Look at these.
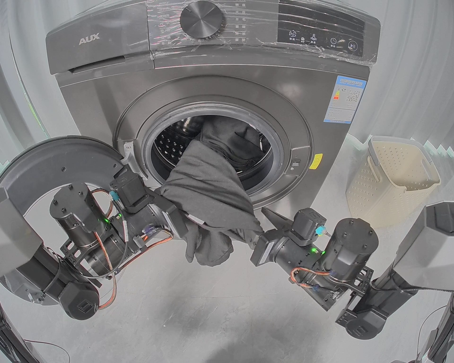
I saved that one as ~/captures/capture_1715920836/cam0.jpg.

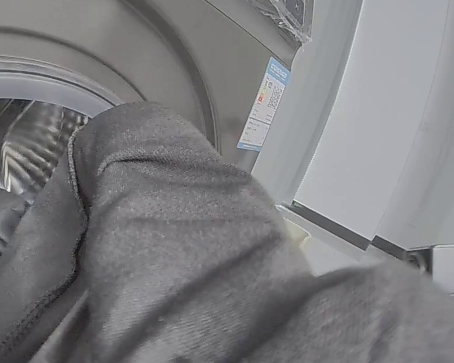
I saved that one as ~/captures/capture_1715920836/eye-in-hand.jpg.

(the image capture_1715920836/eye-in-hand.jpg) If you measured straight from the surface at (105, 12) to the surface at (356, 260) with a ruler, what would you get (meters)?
2.35
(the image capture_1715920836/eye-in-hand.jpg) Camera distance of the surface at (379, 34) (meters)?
2.25
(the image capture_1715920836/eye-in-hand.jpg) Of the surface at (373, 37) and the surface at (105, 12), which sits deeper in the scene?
surface at (373, 37)
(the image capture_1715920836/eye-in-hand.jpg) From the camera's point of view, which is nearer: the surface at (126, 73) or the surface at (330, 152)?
surface at (126, 73)
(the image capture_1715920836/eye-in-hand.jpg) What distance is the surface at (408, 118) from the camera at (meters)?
2.25
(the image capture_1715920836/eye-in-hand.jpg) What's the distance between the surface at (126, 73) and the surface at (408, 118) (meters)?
2.56
